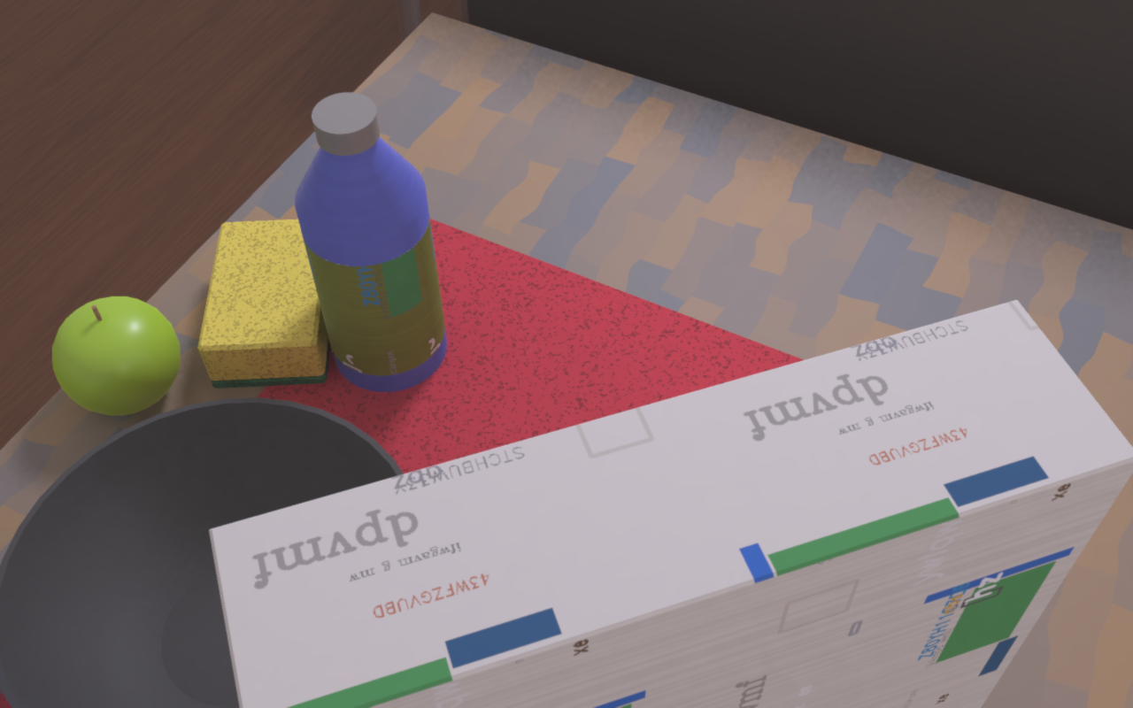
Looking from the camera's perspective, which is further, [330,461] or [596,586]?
[330,461]

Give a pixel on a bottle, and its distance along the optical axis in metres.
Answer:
[371,250], 0.578 metres

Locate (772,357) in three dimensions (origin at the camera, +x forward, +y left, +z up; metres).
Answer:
(0.677, -0.117, -0.002)

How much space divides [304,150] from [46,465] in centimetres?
27.2

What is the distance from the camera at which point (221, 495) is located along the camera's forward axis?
23.56 inches

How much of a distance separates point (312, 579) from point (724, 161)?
0.564 meters

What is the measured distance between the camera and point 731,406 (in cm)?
30.2

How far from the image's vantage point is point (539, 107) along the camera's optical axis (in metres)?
0.820

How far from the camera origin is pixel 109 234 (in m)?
1.631

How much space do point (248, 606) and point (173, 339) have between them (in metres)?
0.405

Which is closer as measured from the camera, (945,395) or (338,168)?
(945,395)

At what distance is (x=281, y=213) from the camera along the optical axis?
75.7 centimetres

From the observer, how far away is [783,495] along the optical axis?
0.285 m

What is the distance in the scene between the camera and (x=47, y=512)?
0.548 m

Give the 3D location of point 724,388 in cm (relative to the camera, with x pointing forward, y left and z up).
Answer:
(30.6, -4.1, -0.9)

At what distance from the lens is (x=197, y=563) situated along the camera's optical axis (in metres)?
0.591

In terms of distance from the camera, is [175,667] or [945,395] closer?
[945,395]

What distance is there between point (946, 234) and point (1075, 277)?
7.9 cm

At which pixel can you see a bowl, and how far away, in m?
(146, 554), 0.584 m
